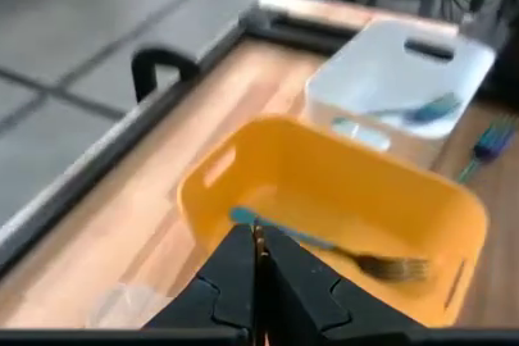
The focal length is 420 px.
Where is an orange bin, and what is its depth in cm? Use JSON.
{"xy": [327, 187], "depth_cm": 38.8}
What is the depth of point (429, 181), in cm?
32.0
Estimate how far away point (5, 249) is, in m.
0.36
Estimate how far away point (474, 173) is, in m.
0.43
